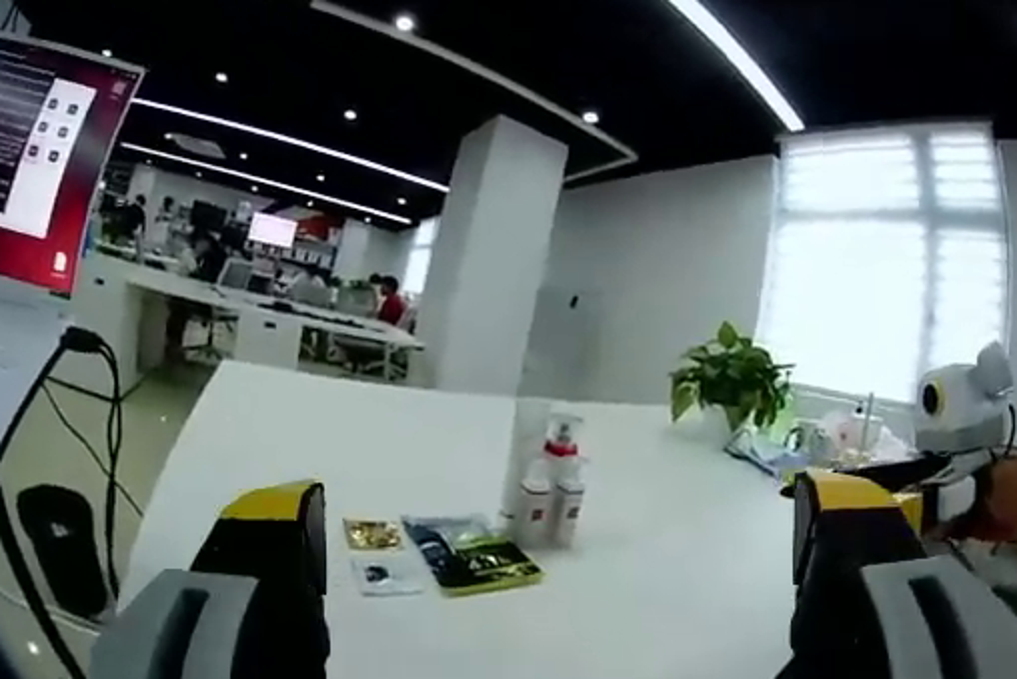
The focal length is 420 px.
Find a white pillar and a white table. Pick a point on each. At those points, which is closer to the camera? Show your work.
White pillar: at (489, 255), depth ≈ 307.9 cm
White table: at (355, 425), depth ≈ 74.0 cm
Comparison: 74.0 < 307.9
Closer: white table
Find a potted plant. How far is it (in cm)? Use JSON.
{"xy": [729, 375], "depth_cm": 112.0}
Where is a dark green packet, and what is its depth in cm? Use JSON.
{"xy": [475, 559], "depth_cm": 38.9}
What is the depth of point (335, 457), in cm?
55.9
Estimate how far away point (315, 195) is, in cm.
527.6
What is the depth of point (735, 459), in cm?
102.2
